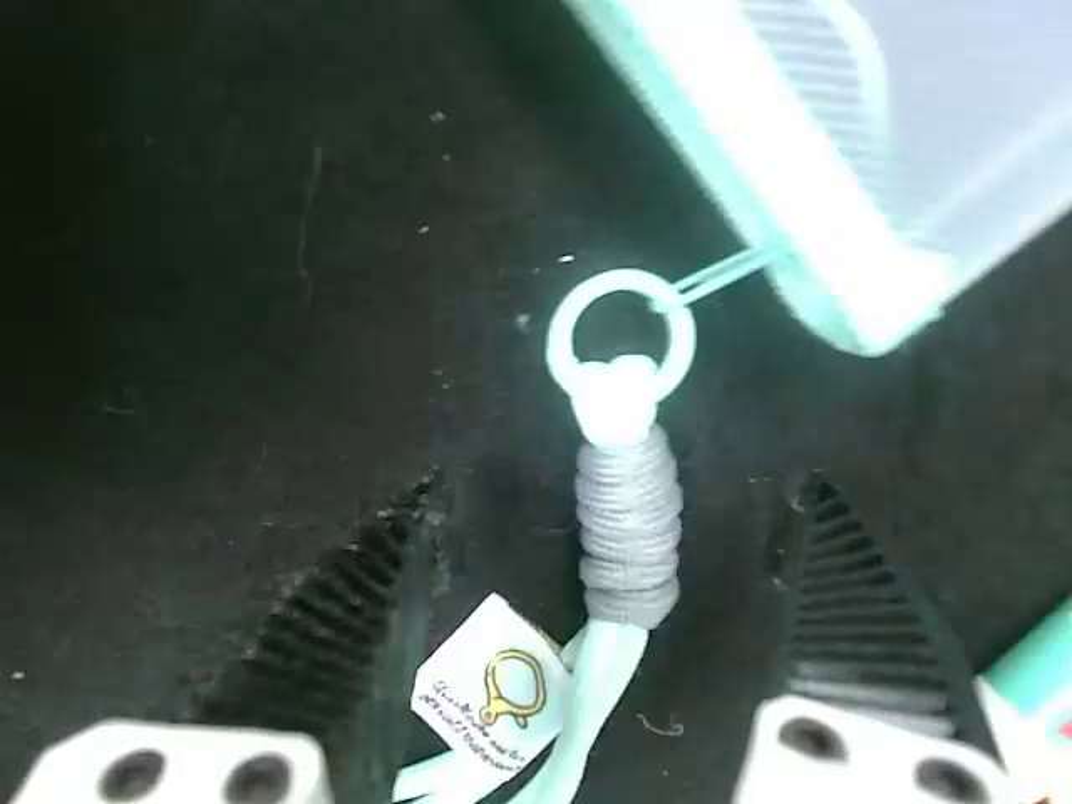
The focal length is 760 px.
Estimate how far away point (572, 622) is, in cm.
14.5
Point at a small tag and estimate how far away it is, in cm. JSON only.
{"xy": [489, 690], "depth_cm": 14.6}
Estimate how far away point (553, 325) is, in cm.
12.5
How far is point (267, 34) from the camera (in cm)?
11.3
